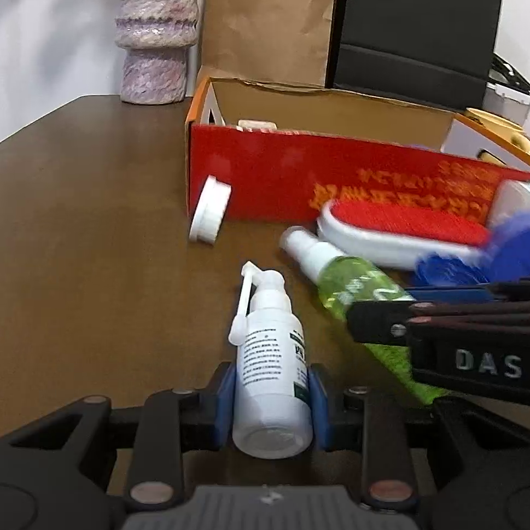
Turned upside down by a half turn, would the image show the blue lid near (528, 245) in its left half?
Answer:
Yes.
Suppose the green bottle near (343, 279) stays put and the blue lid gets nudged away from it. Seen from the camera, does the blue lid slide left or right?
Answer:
Right.
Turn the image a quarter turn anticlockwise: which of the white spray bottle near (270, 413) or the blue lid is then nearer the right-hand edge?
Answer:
The white spray bottle.
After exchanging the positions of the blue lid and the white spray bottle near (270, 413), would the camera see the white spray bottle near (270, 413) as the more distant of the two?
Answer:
Yes.
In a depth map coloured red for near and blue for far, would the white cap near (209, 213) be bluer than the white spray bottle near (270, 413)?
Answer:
Yes.
